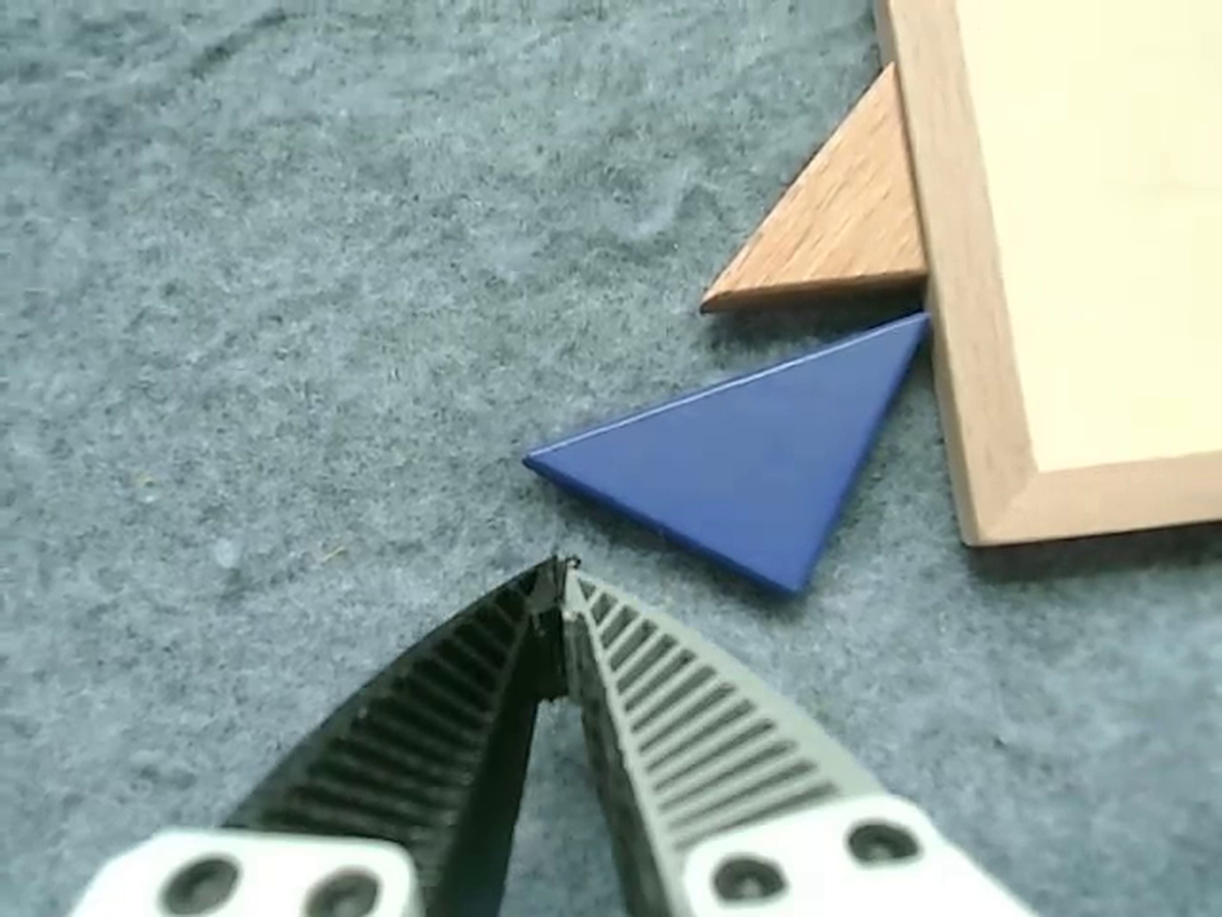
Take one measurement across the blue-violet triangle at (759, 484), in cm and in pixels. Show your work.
Real size ≈ 3.3 cm
Opposite edges: (723, 383), (797, 590)
Size in the image = sqrt((797 - 723)^2 + (590 - 383)^2) = 220 px
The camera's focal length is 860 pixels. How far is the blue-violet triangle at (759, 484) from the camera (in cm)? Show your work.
Depth = focal length * real size / size in the image = 860 * 3.3 / 220 = 12.9 cm
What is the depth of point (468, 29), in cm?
15.2
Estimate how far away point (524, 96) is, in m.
0.15
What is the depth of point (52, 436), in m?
0.15
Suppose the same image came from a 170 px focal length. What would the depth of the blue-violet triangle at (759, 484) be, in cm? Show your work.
Depth = focal length * real size / size in the image = 170 * 3.3 / 220 = 2.5 cm
